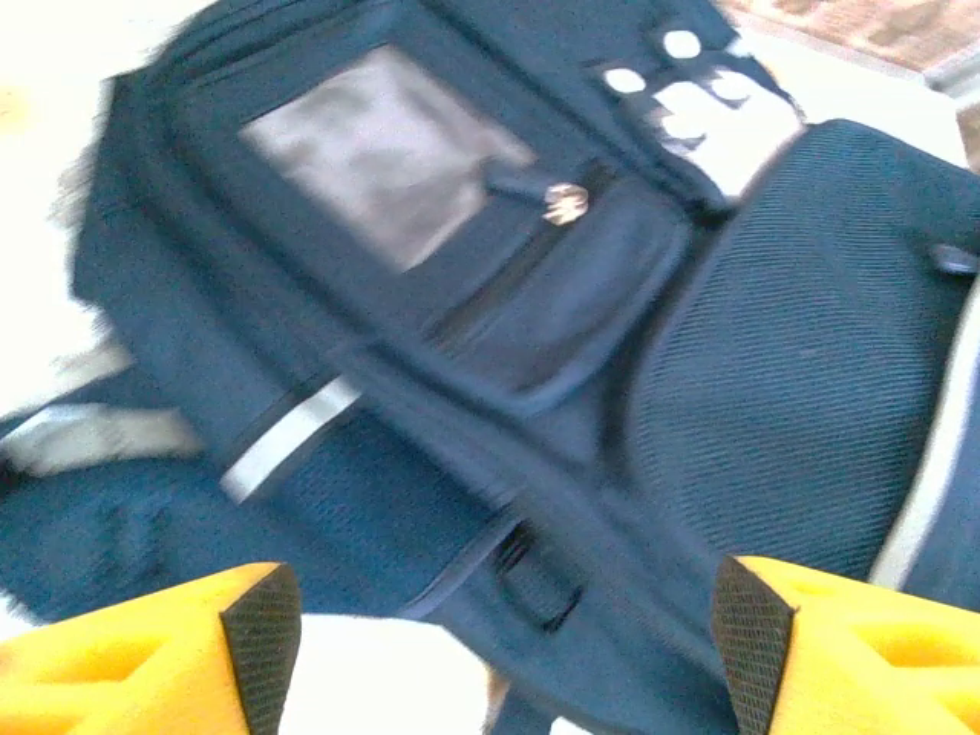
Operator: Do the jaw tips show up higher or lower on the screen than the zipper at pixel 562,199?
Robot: Lower
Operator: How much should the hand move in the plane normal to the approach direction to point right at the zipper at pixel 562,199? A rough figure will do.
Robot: 0.02 meters to the right, 0.03 meters up
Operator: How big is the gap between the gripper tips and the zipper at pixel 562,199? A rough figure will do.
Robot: 0.17 meters
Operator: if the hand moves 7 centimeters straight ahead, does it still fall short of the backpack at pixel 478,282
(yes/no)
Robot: Yes
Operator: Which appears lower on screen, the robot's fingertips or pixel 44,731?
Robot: Pixel 44,731
